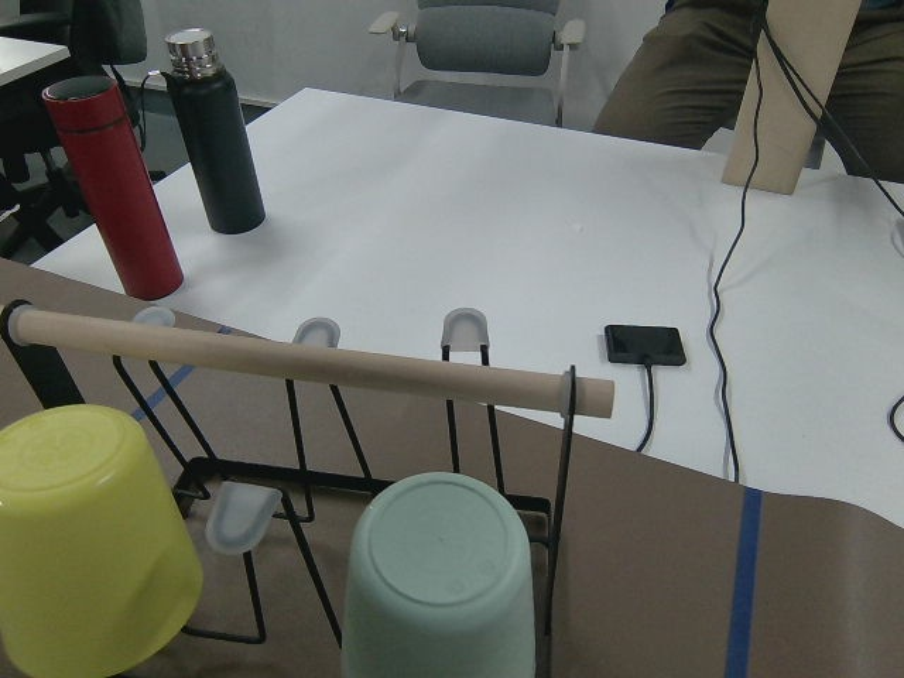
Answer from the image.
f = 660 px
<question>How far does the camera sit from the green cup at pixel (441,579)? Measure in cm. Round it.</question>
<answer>I'd say 20 cm.</answer>
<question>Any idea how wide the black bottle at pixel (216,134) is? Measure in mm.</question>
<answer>That'd be about 71 mm.</answer>
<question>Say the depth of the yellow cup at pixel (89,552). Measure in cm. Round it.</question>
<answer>Approximately 23 cm.</answer>
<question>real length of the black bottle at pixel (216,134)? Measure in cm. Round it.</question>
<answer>About 23 cm.</answer>
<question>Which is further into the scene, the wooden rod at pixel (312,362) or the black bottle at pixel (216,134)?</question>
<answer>the black bottle</answer>
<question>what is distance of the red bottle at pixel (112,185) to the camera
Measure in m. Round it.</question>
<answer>Maybe 0.63 m.</answer>
